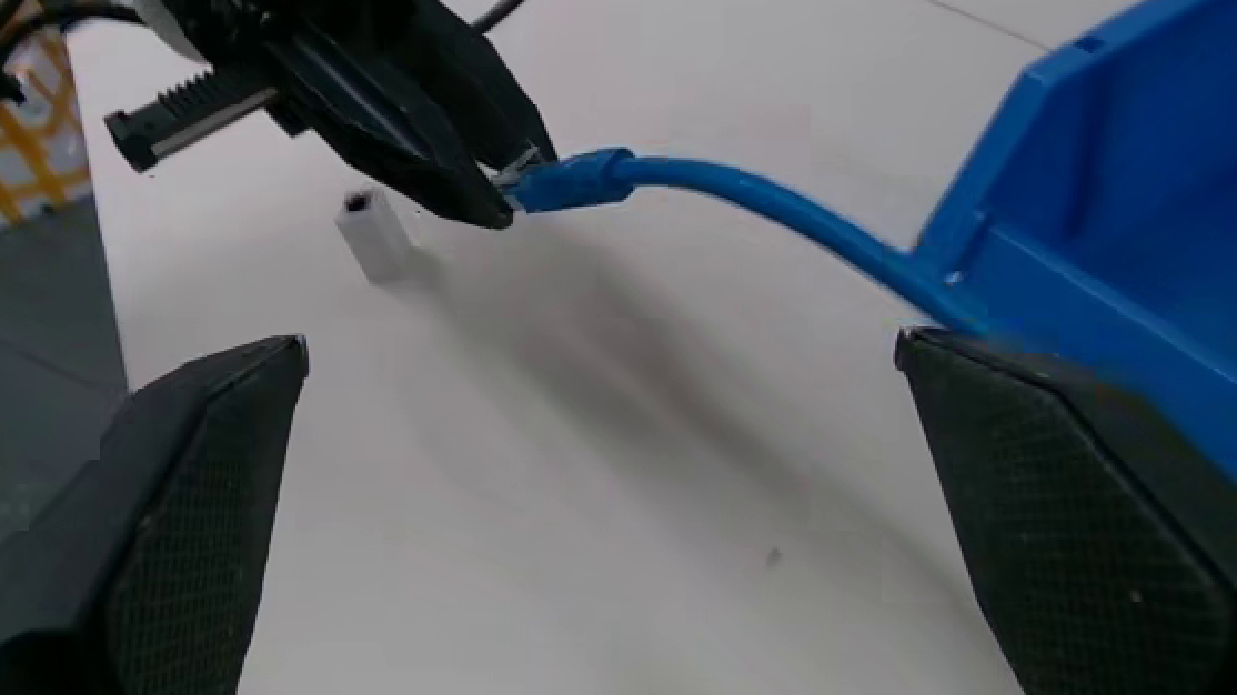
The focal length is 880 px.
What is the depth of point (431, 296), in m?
0.341
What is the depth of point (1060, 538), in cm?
7.2
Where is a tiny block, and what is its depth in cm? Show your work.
Pixel: (374, 229)
Edge pixels: (351, 191), (399, 278)
Size in pixels = √((399 - 351)² + (278 - 191)²) = 99 px
Actual size ≈ 4.0 cm
Depth = focal length · actual size / size in pixels = 880 · 4.0 / 99 = 35.6 cm
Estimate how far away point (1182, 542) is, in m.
0.060
